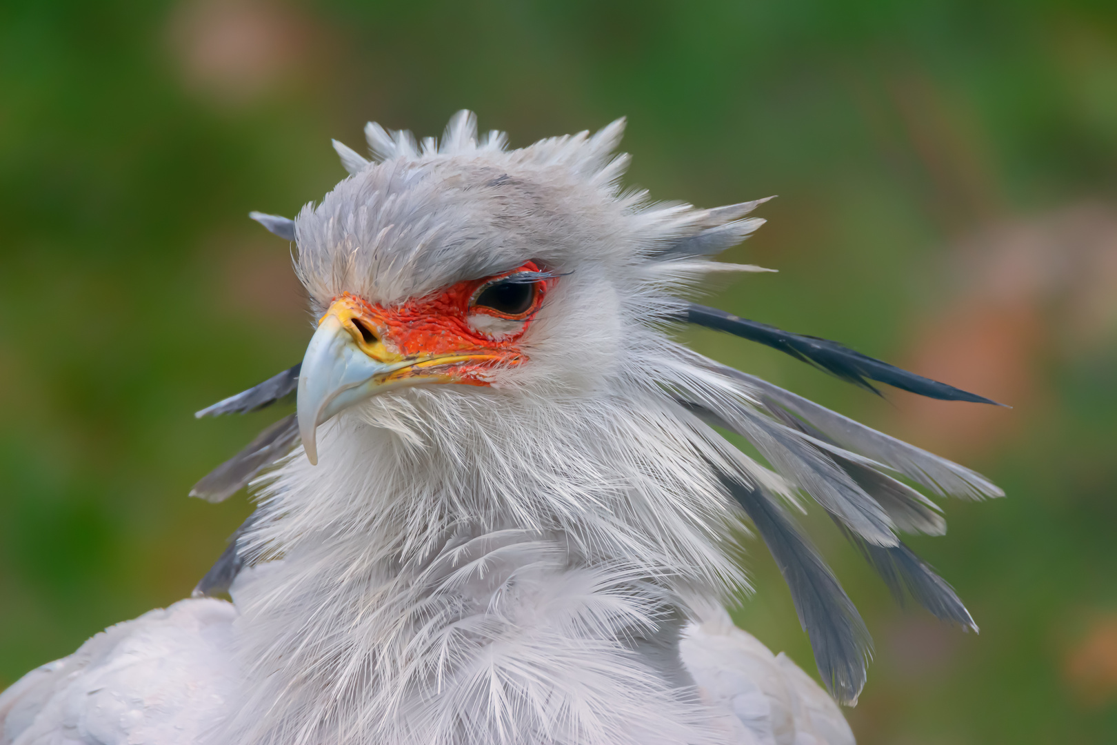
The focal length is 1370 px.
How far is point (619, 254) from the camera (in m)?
0.426
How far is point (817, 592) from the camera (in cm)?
42.0
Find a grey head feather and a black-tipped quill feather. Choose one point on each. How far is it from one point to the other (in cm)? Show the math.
Grey head feather: pixel (873, 443), depth: about 41.6 cm
Black-tipped quill feather: pixel (831, 355), depth: about 42.8 cm
Offset in the image plane: about 2.9 cm
Depth offset = 42.8 - 41.6 = 1.2 cm
Total distance = sqrt(offset in the image plane^2 + depth offset^2) = sqrt(2.9^2 + 1.2^2) = 3.1 cm
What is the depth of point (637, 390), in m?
0.414
